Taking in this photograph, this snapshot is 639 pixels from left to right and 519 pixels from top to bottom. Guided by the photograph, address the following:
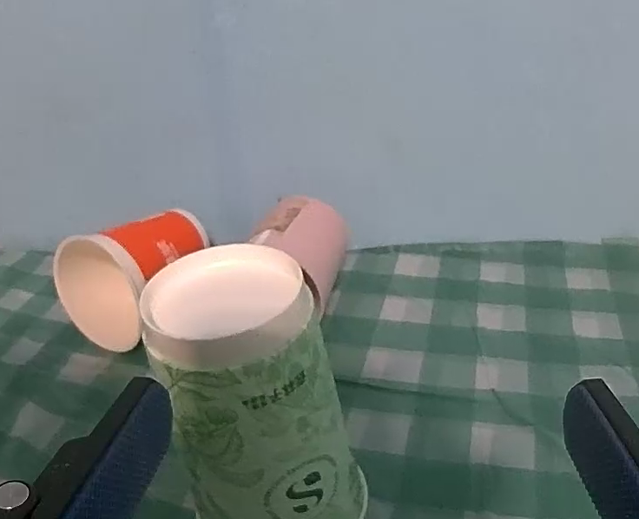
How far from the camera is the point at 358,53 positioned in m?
0.349

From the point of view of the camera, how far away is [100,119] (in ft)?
1.370

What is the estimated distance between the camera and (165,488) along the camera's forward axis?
0.235 m

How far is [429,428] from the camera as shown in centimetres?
24.8

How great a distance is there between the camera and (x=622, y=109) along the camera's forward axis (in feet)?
1.054

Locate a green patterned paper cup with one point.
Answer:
(261, 418)

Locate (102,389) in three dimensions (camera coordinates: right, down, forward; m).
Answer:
(-0.137, 0.081, 0.304)

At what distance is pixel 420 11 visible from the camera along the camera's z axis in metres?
0.325

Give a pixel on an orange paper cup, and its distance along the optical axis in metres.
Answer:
(127,271), 0.315 metres

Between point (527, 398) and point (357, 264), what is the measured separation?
17.9cm

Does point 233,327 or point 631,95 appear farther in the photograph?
point 631,95

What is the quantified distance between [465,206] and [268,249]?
0.246 meters

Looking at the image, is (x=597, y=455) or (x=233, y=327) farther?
(x=233, y=327)

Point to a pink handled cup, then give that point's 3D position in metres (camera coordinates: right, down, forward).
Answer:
(305, 236), at (-0.009, -0.014, 0.316)

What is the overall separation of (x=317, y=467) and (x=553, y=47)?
30.4 centimetres

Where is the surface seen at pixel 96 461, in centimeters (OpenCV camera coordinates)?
(-3.8, 3.3, 7.8)

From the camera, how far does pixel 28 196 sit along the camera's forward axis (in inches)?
18.79

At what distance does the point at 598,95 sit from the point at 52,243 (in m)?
0.515

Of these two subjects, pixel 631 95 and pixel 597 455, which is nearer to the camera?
pixel 597 455

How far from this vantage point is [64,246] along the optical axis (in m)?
0.326
